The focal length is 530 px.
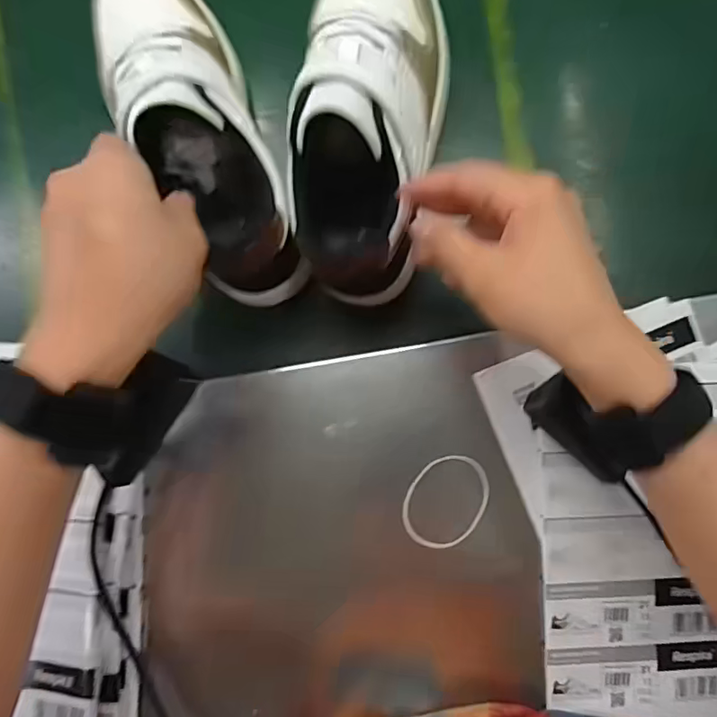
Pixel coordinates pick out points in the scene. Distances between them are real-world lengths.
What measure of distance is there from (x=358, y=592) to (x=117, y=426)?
281mm

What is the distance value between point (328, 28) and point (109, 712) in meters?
0.42

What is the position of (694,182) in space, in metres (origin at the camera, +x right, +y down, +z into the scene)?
(0.488, -0.253, 0.740)

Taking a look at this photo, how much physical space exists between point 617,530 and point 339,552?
25.2 centimetres

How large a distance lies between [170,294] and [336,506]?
27.4 centimetres

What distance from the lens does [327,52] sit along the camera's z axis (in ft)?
1.03

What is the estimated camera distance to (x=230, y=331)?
44.9 cm

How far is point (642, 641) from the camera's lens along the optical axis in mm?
308

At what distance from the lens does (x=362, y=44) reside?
1.026 ft

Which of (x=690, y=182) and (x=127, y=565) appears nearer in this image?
(x=127, y=565)

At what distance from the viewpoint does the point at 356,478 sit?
1.591ft

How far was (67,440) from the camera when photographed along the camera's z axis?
258 mm

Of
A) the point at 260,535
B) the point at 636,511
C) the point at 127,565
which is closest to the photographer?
the point at 636,511

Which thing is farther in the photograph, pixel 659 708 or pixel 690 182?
pixel 690 182

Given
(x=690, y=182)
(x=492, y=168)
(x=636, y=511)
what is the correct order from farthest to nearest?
(x=690, y=182) > (x=636, y=511) > (x=492, y=168)

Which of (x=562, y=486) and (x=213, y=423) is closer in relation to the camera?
(x=562, y=486)

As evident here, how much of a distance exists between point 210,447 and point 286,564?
5.77 inches

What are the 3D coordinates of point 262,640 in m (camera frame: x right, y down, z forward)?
(-0.078, 0.234, 0.426)

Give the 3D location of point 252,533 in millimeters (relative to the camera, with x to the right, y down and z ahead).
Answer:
(-86, 148, 441)

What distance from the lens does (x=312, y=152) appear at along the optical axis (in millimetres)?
325

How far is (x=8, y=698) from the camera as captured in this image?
238 millimetres

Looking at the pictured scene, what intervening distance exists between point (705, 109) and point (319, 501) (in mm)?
737

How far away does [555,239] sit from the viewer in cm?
23.9
